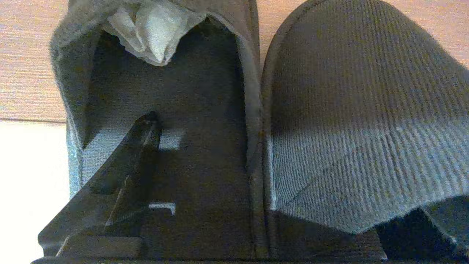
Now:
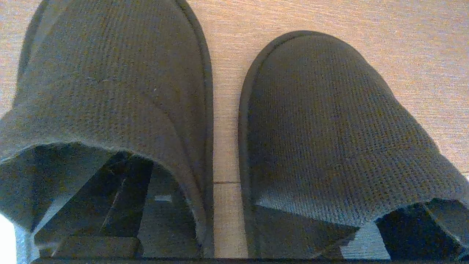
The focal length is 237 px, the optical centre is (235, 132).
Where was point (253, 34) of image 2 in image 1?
out of view
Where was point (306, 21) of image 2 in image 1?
out of view
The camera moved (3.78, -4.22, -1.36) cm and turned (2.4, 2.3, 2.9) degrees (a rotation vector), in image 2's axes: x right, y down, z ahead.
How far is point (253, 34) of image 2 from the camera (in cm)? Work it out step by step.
Match in image 1: out of view, so can't triangulate
Depth by eye ≈ 17.8 cm
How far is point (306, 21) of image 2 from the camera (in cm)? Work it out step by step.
Match in image 1: out of view, so can't triangulate
Depth by eye ≈ 19.2 cm
